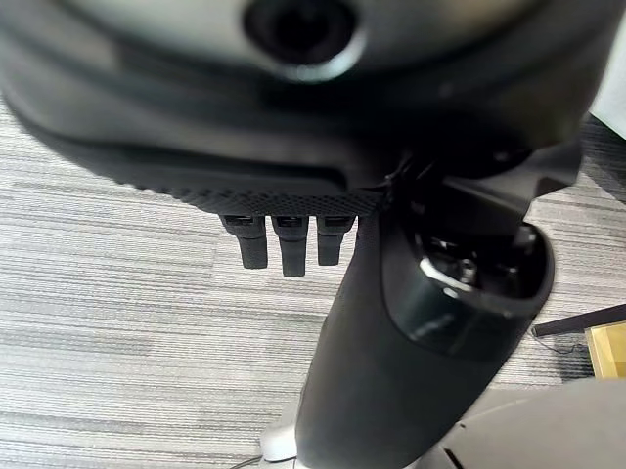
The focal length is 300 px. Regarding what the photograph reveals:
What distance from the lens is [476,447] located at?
0.094 meters

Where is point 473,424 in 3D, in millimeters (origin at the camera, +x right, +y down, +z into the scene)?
(51, 62, 102)

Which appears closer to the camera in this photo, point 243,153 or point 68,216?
point 243,153

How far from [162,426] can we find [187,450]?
0.053 meters

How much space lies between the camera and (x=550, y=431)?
0.088 metres

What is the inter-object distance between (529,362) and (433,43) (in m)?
0.660

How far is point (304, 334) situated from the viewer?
20.27 inches

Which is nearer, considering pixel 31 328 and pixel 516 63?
pixel 516 63

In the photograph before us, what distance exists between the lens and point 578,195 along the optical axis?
63.5 centimetres

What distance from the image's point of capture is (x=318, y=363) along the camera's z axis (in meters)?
0.091

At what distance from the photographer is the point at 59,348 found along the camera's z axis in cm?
47.3

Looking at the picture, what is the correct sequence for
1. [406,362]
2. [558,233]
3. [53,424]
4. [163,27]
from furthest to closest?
[558,233], [53,424], [406,362], [163,27]

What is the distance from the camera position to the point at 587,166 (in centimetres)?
65.5

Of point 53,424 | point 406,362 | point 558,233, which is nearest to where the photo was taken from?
point 406,362

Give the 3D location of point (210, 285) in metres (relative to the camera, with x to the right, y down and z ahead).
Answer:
(-0.205, 0.070, 0.523)

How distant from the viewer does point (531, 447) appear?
0.282 feet

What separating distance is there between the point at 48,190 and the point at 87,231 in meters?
0.112

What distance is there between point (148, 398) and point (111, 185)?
0.382 m

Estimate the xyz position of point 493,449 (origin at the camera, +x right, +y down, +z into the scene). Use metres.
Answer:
(0.051, 0.062, 0.090)

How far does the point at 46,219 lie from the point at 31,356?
23.2 centimetres

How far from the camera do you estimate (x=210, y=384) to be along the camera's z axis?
482 millimetres

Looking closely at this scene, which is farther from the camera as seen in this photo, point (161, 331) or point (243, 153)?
point (161, 331)

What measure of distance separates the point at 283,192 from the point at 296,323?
0.481 meters
